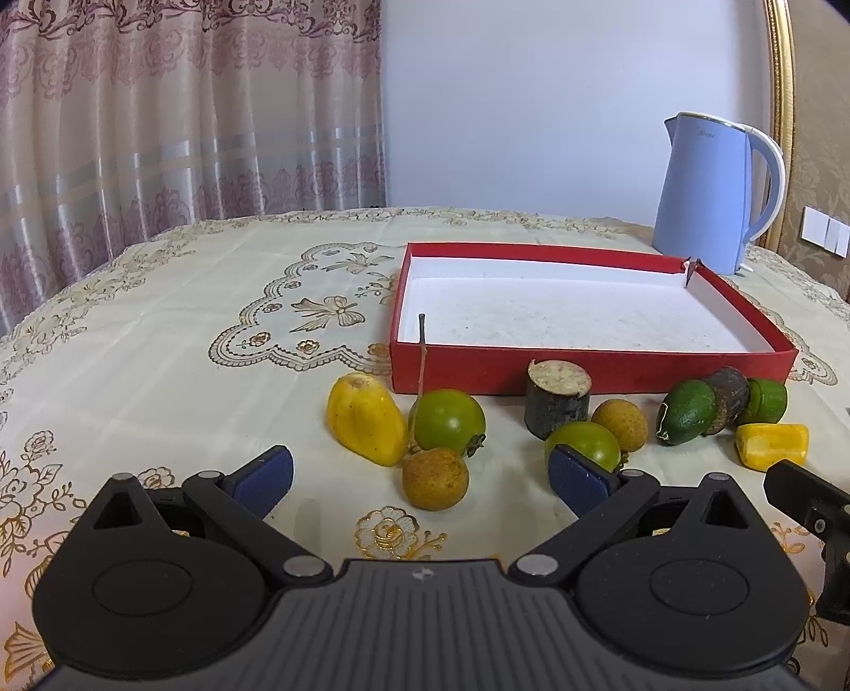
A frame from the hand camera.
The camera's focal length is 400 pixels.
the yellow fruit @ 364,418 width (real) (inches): 1.7
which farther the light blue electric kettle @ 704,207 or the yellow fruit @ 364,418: light blue electric kettle
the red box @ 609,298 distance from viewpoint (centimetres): 34.5
